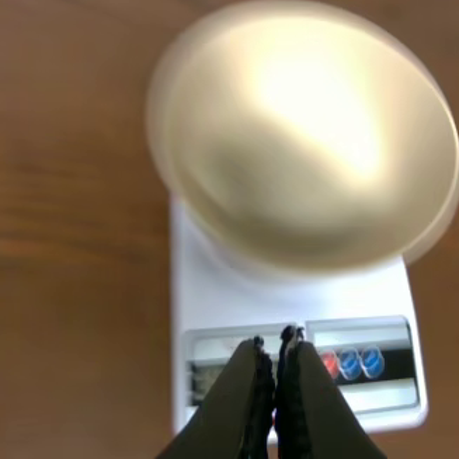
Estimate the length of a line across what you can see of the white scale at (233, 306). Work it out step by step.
Physical span ≈ 15.3 cm
Edge pixels: (173, 316), (414, 316)
Span in pixels = 414 - 173 = 241 px
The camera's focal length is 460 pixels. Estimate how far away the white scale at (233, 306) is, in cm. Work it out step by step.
Depth = focal length * physical span / span in pixels = 460 * 15.3 / 241 = 29.2 cm
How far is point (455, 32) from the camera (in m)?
0.444
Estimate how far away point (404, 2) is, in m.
0.449
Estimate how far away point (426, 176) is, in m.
0.259
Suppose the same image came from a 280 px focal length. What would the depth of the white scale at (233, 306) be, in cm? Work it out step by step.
Depth = focal length * physical span / span in pixels = 280 * 15.3 / 241 = 17.8 cm
